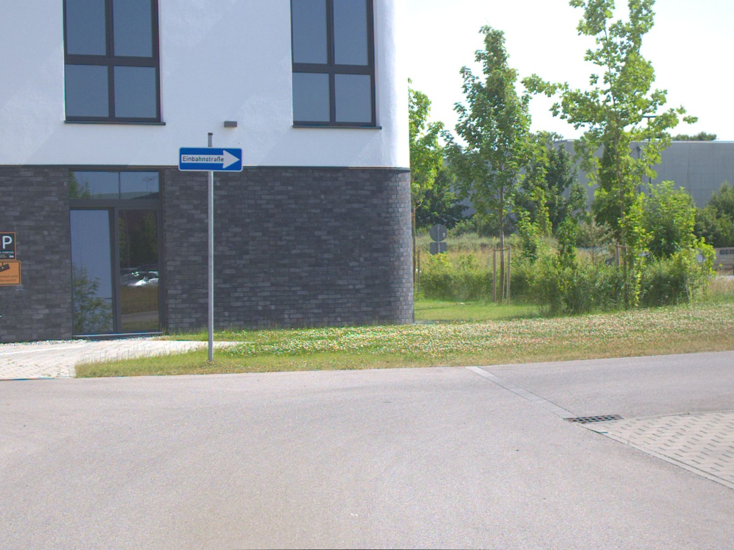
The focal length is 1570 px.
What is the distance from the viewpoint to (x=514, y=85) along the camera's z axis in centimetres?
3770

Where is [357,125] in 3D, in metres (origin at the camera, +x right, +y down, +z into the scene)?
(-0.18, -2.69, 28.37)

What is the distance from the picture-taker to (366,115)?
2886 cm

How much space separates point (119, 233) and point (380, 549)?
63.2 ft

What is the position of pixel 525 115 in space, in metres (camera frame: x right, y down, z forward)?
(3.77, -3.78, 37.45)

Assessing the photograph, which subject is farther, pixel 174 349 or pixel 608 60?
pixel 608 60

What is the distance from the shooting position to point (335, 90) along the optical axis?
93.7 feet

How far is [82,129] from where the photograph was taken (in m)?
26.1

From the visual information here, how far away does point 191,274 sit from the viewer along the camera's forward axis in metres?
27.0

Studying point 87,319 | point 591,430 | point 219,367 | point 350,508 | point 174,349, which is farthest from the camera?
point 87,319

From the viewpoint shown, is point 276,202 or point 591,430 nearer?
point 591,430

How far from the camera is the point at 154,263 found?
27.1 m

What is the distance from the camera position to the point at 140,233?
88.5ft

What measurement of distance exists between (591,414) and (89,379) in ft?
21.5

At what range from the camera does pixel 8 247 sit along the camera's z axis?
25585 mm

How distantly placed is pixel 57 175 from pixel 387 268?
626cm

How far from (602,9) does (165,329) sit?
11330 millimetres

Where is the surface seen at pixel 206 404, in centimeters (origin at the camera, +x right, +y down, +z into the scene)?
(-160, 128, 1565)

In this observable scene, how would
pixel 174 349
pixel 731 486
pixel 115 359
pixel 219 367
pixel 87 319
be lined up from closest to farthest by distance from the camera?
pixel 731 486 < pixel 219 367 < pixel 115 359 < pixel 174 349 < pixel 87 319

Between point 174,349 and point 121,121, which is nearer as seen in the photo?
point 174,349

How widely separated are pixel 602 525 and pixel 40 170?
18330mm

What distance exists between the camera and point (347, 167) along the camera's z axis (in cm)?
2812

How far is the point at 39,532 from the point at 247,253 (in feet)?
61.8
